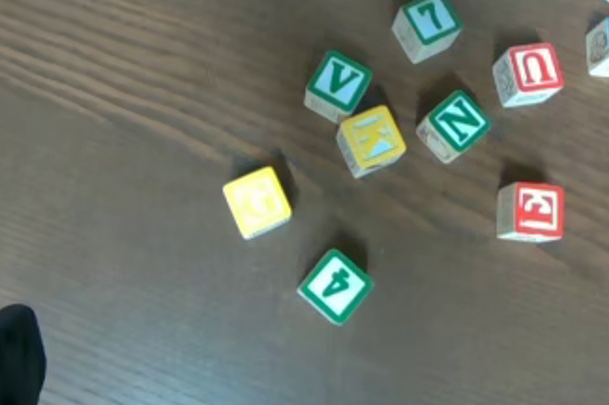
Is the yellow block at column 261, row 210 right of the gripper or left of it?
left
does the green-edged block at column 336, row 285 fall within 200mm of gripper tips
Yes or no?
no
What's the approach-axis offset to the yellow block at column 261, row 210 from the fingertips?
approximately 211mm
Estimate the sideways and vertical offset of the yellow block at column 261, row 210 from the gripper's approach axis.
left 38mm / down 118mm
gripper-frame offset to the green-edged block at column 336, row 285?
right 3mm / down 151mm / forward 188mm
